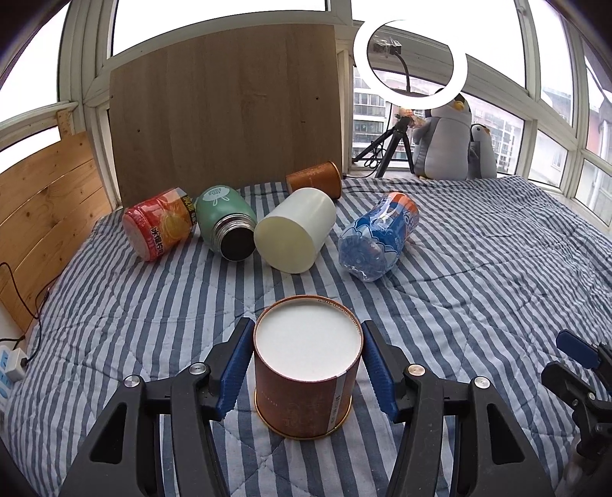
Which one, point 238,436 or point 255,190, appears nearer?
point 238,436

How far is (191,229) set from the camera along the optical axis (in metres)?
0.332

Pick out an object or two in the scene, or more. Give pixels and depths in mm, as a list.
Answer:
- bedspread [478,267]: 264 mm

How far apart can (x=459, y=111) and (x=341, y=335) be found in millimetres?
680

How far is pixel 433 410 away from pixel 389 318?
0.166 m

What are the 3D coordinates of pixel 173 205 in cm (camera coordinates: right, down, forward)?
(-19.1, -7.8, 29.0)

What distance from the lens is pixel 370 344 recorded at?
99 millimetres

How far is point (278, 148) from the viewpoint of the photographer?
0.462 m

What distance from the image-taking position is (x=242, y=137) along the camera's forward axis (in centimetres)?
43.7

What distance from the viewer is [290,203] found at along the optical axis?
0.256 m

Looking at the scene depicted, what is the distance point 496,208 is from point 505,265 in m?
0.260

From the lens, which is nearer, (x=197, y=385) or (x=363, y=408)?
(x=197, y=385)

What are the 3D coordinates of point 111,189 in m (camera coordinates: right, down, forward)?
(-0.584, -0.211, 0.495)

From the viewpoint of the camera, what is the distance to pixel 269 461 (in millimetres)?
114

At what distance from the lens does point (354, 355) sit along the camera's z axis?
0.329ft

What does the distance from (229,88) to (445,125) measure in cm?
54.6

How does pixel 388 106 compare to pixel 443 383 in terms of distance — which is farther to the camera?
pixel 388 106

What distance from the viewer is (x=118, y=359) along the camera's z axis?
16.4 cm
